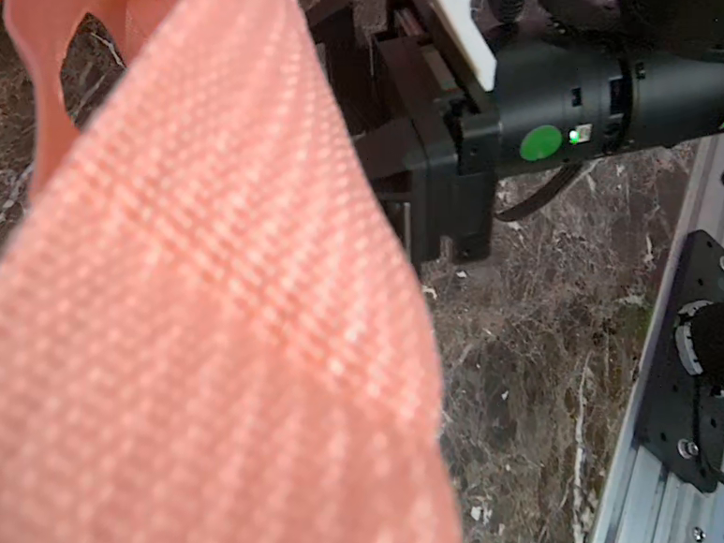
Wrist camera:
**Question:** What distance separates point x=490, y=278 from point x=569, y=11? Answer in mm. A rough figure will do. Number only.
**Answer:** 265

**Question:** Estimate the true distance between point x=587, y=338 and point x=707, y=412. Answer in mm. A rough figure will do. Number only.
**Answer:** 109

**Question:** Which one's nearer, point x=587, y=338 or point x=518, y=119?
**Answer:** point x=518, y=119

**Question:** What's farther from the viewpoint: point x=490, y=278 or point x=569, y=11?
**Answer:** point x=490, y=278

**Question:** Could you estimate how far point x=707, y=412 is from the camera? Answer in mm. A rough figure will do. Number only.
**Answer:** 554

